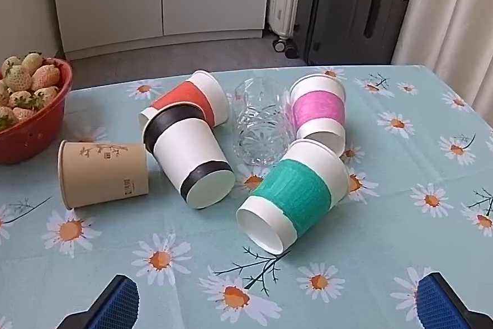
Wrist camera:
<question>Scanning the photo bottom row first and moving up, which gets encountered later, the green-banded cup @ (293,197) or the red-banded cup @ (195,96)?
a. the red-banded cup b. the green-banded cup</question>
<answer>a</answer>
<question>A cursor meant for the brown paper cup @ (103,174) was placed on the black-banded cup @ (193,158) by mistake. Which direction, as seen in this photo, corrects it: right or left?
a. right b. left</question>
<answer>b</answer>
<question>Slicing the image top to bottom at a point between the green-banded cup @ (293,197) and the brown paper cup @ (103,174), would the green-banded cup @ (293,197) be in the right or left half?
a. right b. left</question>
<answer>a</answer>
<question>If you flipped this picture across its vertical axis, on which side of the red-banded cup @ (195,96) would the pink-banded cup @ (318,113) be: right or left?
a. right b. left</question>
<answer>b</answer>
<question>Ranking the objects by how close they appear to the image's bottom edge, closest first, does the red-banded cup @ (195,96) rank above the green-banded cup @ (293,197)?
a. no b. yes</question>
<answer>a</answer>
